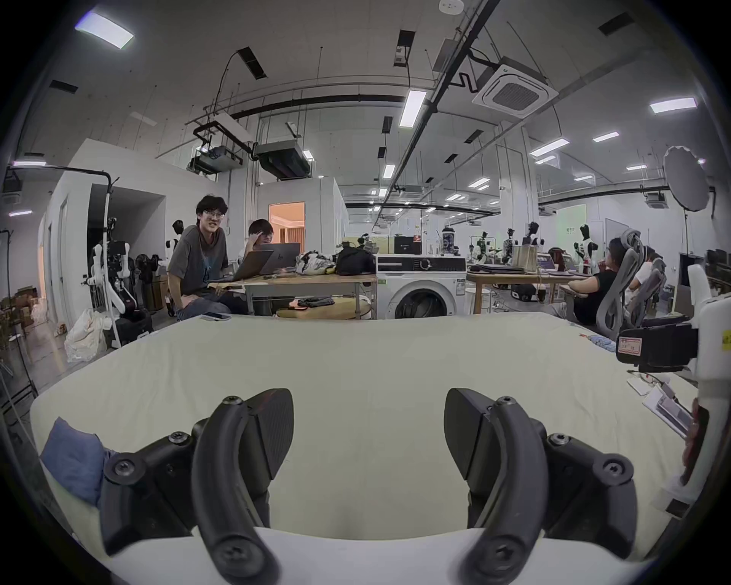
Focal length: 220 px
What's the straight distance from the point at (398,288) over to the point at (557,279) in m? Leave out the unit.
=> 1.32
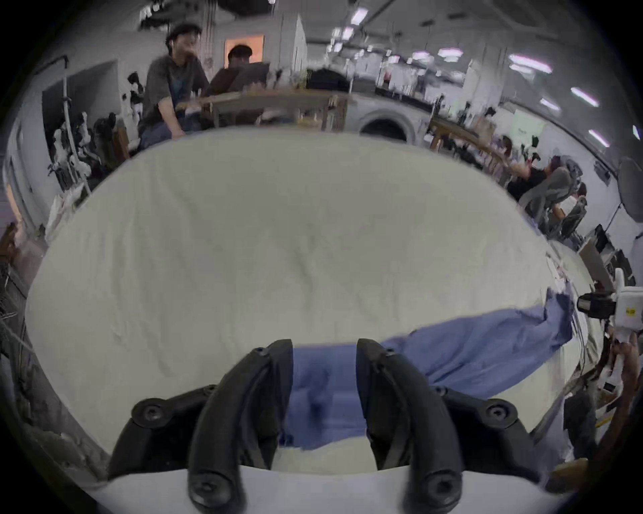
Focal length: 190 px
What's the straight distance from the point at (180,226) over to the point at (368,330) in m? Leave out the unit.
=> 0.33
